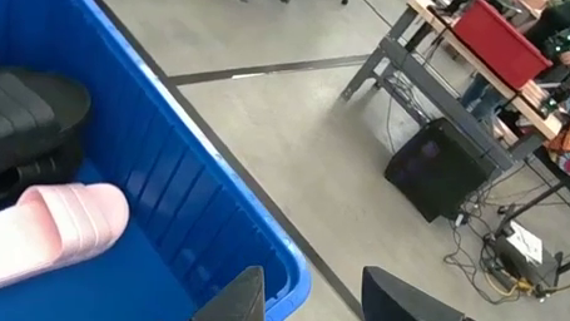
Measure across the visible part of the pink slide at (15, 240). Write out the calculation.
Physical size ≈ 8.0 cm
Edge pixels: (5, 210), (28, 278)
Size in the image = sqrt((28 - 5)^2 + (278 - 210)^2) = 72 px
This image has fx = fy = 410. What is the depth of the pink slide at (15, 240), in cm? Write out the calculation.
Depth = focal length * physical size / size in the image = 410 * 8.0 / 72 = 45.6 cm
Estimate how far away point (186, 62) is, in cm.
245.4
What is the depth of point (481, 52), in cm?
241.7
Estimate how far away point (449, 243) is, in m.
2.735
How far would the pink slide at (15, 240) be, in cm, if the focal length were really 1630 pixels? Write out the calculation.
Depth = focal length * physical size / size in the image = 1630 * 8.0 / 72 = 181.1 cm
